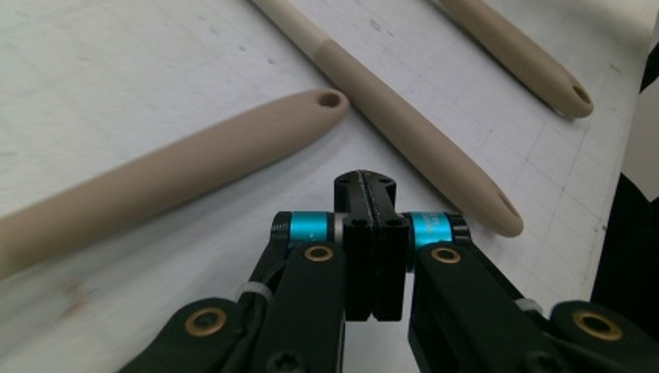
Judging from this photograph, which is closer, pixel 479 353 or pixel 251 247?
pixel 479 353

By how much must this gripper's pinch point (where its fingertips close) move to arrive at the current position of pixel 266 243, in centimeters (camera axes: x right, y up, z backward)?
(-3.2, -1.3, -0.7)

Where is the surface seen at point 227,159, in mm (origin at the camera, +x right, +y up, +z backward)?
(-35, 9, -116)

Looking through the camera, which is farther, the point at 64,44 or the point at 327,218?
the point at 64,44

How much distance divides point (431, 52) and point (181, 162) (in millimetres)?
161

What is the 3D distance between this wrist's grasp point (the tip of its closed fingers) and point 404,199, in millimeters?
40

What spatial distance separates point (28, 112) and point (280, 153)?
0.292ft

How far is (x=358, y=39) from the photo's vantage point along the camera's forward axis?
187mm

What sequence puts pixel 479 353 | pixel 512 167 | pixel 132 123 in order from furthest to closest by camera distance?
pixel 512 167 → pixel 132 123 → pixel 479 353

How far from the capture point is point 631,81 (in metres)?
0.26

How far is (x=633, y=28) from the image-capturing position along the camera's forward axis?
1.021ft

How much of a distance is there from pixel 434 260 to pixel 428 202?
8.7 centimetres

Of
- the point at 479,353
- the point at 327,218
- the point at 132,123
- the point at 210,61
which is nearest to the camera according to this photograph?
the point at 479,353

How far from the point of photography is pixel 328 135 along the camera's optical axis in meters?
0.15

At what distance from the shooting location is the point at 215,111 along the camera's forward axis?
140 mm

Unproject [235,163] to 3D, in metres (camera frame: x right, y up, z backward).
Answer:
(-0.033, 0.008, -0.118)

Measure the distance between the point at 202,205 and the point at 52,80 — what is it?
0.08 meters

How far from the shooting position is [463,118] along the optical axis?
0.597ft

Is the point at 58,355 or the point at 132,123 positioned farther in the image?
the point at 132,123

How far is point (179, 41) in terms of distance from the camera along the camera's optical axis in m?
0.15

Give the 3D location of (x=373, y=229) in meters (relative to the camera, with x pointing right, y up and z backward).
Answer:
(0.010, -0.009, -0.074)

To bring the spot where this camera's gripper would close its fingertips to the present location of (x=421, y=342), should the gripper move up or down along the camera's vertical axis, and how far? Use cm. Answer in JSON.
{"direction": "down", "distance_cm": 2.5}

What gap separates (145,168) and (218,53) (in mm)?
75

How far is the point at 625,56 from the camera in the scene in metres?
0.28

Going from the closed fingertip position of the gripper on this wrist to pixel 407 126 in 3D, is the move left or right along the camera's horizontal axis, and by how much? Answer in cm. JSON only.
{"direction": "right", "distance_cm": 2.4}

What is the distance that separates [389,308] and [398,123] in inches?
3.60

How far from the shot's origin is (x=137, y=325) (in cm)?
9.8
